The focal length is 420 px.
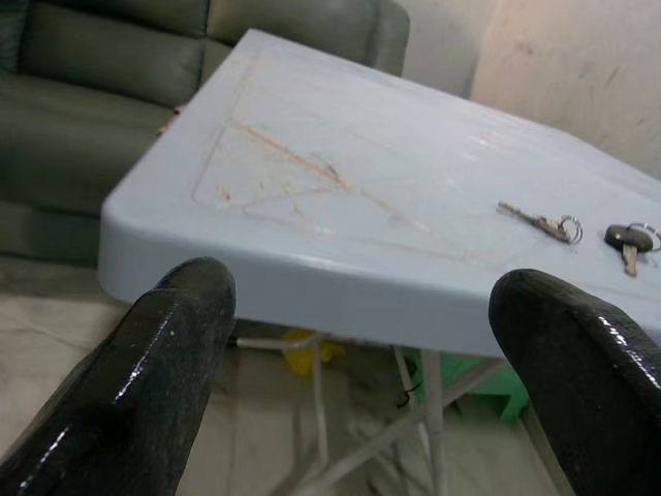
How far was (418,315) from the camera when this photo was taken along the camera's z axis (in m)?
0.222

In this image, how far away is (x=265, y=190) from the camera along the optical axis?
0.251m

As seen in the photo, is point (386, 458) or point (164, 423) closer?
point (164, 423)

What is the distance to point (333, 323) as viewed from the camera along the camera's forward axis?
216 millimetres

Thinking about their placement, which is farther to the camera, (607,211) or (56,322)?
(56,322)

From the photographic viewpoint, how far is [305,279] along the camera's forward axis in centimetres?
20.3

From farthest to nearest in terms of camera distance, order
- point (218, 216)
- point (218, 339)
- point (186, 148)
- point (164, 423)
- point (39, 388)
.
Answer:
point (39, 388) > point (186, 148) > point (218, 216) > point (218, 339) > point (164, 423)

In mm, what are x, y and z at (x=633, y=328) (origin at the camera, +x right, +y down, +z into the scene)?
(50, 13, 70)

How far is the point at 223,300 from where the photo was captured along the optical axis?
0.094m

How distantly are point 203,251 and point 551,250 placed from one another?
0.255 m

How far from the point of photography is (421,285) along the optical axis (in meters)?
0.217

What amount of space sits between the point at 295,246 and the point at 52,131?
2.997 ft

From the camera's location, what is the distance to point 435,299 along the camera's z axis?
21.9 centimetres

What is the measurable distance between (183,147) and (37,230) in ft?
3.035

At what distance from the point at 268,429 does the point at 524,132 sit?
0.792 metres

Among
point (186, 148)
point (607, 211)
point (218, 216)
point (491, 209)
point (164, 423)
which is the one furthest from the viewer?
point (607, 211)

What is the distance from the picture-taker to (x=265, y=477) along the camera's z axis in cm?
82.4

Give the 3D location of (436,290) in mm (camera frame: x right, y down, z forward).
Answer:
(53, 22, 219)

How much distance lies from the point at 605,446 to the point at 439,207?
263 mm

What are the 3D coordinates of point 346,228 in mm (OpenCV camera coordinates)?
(6, -12, 242)

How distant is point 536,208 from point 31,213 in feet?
3.399

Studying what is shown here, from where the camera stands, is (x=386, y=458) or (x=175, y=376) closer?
(x=175, y=376)

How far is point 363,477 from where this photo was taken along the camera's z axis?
0.875 meters
